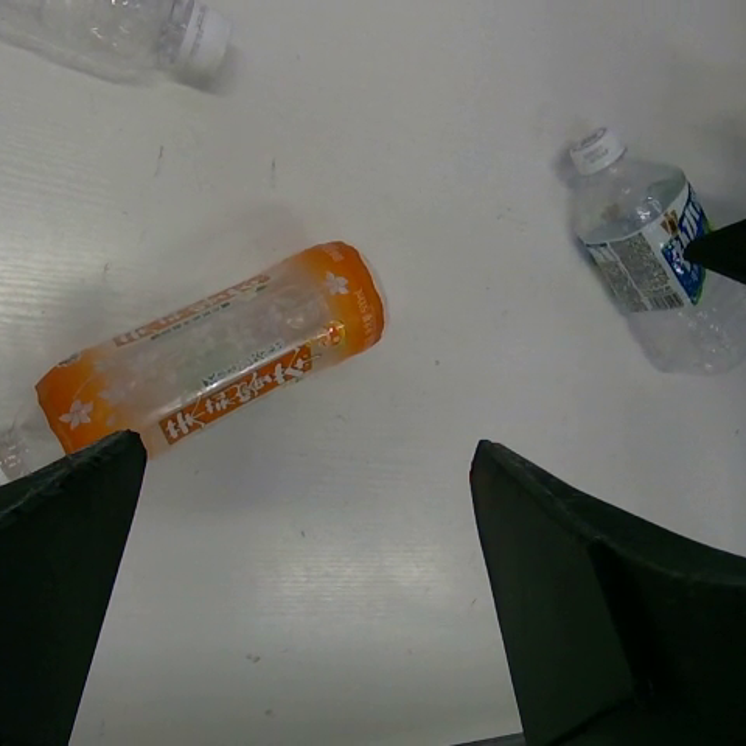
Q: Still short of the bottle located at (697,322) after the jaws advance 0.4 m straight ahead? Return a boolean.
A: false
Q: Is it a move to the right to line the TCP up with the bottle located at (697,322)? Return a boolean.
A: true
